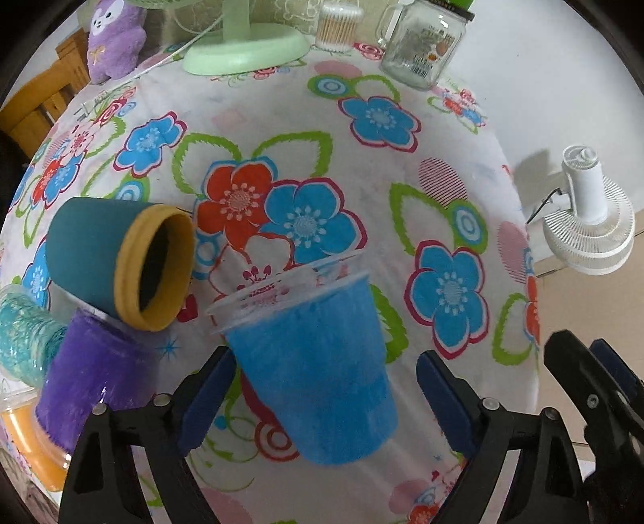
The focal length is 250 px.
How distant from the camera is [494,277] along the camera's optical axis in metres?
0.174

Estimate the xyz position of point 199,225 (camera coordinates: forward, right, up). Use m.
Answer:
(0.148, -0.084, 0.037)

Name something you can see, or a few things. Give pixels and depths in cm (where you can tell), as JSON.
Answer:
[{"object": "teal cup", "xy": [93, 258]}, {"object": "blue cup", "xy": [318, 363], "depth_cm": 7.9}, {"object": "flowered tablecloth", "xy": [403, 226], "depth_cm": 17.0}, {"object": "purple cup", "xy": [93, 379]}]

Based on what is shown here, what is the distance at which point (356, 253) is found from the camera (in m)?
0.158

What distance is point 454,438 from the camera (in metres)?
0.067

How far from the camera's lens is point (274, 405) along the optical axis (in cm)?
8.7

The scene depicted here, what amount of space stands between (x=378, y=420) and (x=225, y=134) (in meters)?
0.224

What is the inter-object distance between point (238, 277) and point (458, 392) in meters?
0.131

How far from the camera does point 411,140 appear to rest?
0.196 metres

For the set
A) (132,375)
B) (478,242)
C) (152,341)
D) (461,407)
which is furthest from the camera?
(478,242)

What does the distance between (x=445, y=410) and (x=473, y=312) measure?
10.9 centimetres

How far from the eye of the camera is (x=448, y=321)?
15.7cm

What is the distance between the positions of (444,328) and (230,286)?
144 millimetres

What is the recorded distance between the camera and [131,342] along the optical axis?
0.305ft

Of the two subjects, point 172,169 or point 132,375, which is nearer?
point 132,375

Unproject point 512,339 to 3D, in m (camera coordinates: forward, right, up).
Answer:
(0.163, 0.163, -0.050)

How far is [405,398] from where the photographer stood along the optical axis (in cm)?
14.0

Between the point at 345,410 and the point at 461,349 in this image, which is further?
the point at 461,349
